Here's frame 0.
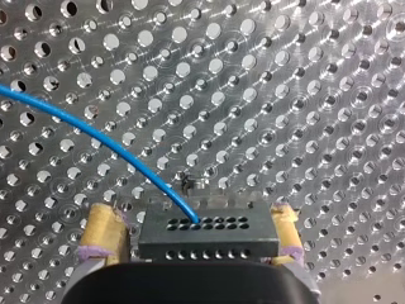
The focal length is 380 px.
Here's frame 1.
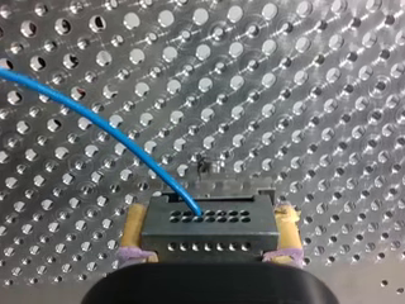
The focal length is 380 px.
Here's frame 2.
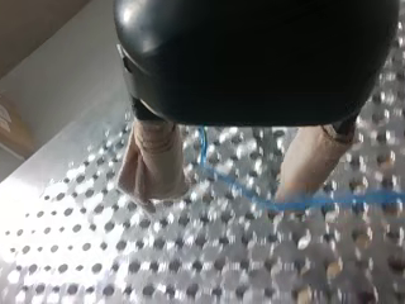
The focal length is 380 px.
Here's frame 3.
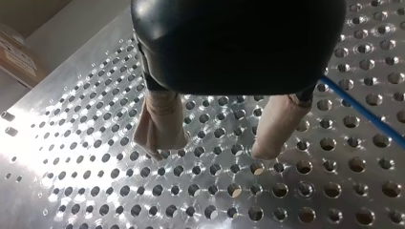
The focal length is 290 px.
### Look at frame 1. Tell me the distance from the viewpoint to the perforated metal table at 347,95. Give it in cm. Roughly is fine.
The camera is 27 cm from the perforated metal table at 347,95.

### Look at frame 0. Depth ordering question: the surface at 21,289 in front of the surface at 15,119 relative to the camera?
No.

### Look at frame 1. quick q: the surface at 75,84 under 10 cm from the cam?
No.

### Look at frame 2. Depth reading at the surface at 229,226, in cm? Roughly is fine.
I'd say 21 cm.

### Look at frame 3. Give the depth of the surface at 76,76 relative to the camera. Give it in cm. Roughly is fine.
Approximately 32 cm.

